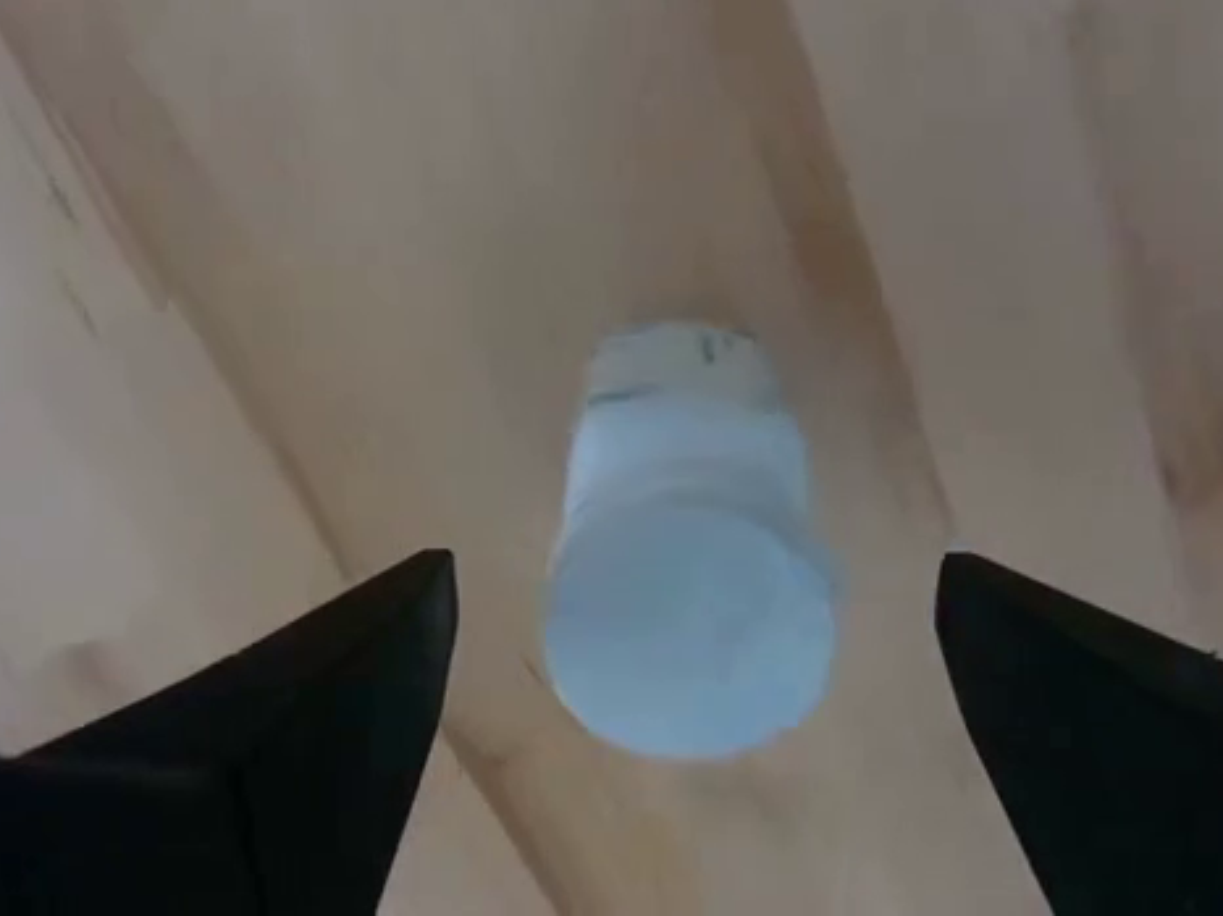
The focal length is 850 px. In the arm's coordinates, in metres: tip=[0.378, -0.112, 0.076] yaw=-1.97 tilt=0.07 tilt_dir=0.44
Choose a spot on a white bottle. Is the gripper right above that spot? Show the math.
White bottle: pixel (688, 562)
Going straight down, the gripper lands at: (714, 600)
Offset right in the picture: about -0.003 m
Offset up in the picture: about 0.005 m
Picture right, in the arm's axes = (cos(yaw), sin(yaw)) = (cos(-1.97), sin(-1.97)) = (-0.389, -0.921)
Picture up, in the arm's axes = (-sin(yaw), cos(yaw)) = (0.921, -0.389)
Move = offset right * picture right + offset up * picture up = -0.003 * (-0.389, -0.921) + 0.005 * (0.921, -0.389) = (0.006, 0.001) m
Target = tip + move = (0.378, -0.112) + (0.006, 0.001) = (0.384, -0.111) m
Distance to move = sqrt(0.006^2 + 0.001^2) = 0.006 m
Lined up (within 0.02 m)? 0.006 < 0.02, so yes
